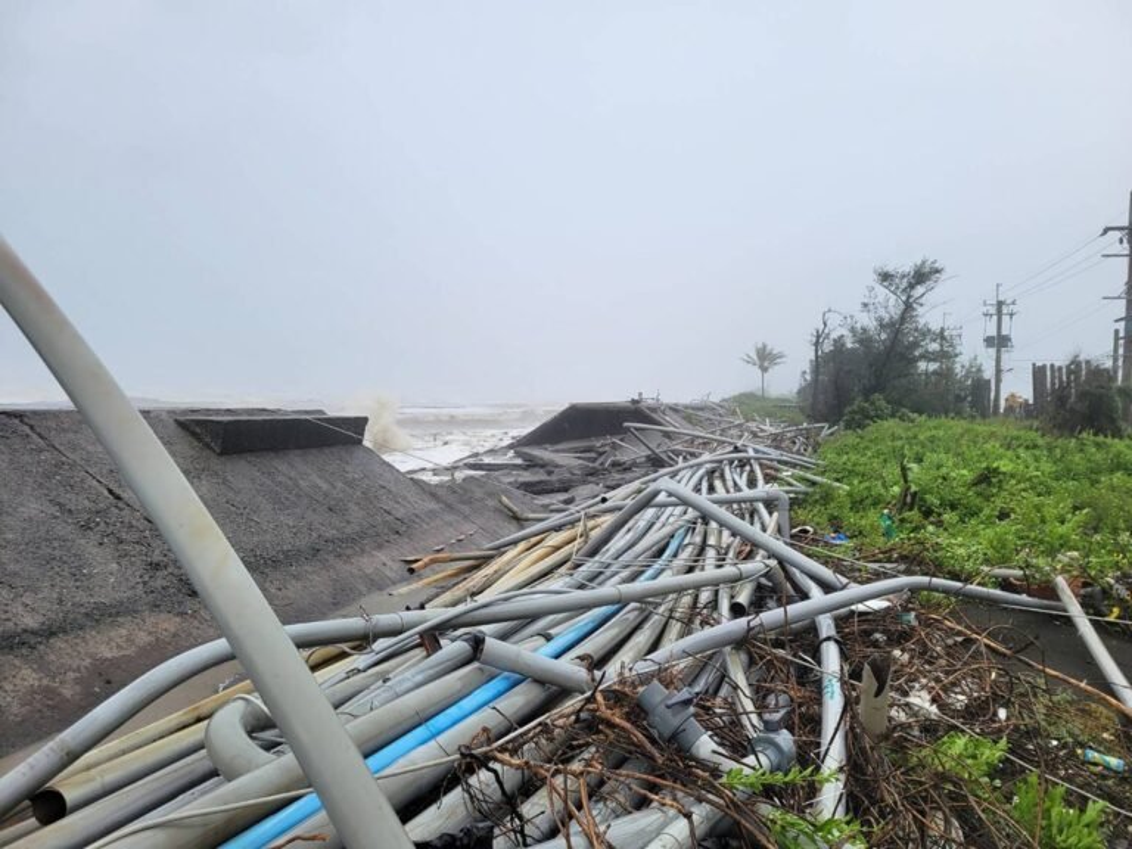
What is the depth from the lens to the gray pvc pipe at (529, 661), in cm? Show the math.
Opposite edges: (479, 649), (594, 684)
Actual span parallel to the image plane ≈ 34.4 cm
Span in the image = √((594 − 479)² + (684 − 649)²) = 120 px
Focal length ≈ 620 px
Distance from the camera = focal length × actual span ÷ span in the image = 620 × 34.4 ÷ 120 = 177.7 cm
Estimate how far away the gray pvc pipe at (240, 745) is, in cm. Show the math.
Opposite edges: (226, 703), (258, 768)
Actual span parallel to the image plane ≈ 16.6 cm
Span in the image = √((258 − 226)² + (768 − 703)²) = 72 px
Distance from the camera = focal length × actual span ÷ span in the image = 620 × 16.6 ÷ 72 = 142.9 cm
